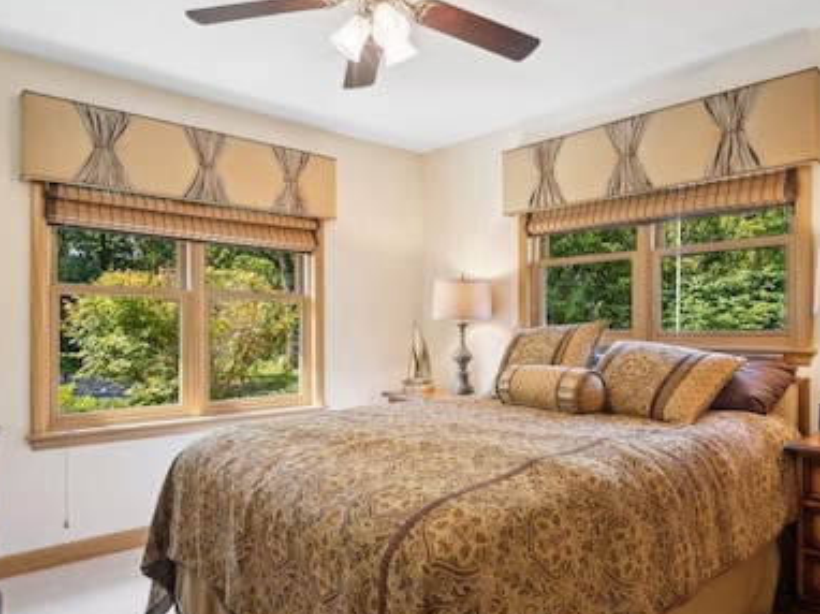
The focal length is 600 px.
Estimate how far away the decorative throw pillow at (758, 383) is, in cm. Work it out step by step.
Edge pixels: (710, 409), (794, 369)
Real size ≈ 40.7 cm
Size in the image = √((794 − 710)² + (409 − 369)²) = 93 px
Depth = focal length × real size ÷ size in the image = 600 × 40.7 ÷ 93 = 262.6 cm
